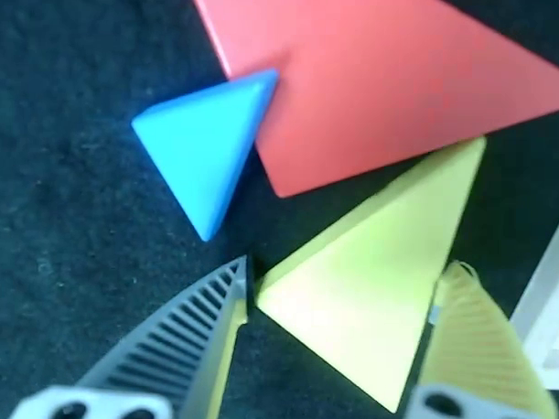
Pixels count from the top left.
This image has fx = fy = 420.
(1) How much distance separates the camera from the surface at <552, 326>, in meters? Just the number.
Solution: 0.119
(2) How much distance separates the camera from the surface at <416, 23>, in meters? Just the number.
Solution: 0.077
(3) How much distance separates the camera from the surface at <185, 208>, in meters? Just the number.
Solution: 0.095
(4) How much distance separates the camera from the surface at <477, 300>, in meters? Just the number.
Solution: 0.100
